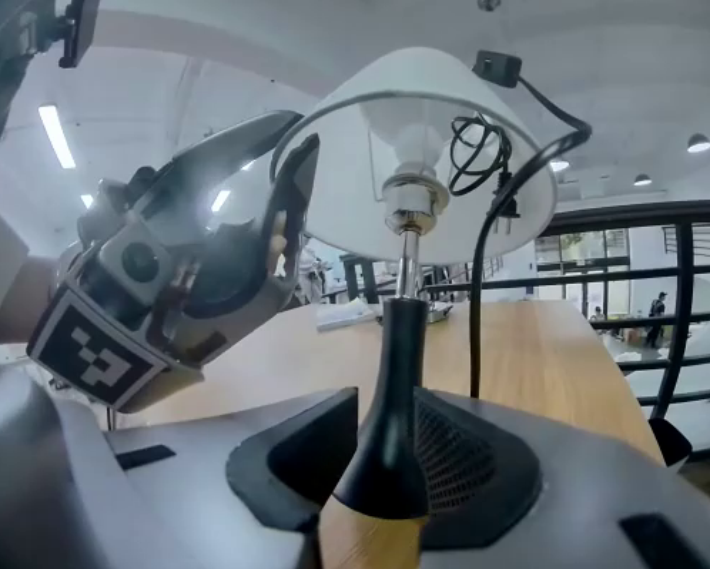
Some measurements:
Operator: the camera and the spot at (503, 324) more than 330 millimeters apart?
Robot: Yes.
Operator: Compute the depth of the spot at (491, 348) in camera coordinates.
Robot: About 325 millimeters.
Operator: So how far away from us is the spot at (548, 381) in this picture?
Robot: About 195 millimeters.
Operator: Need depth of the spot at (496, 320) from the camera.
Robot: About 449 millimeters.
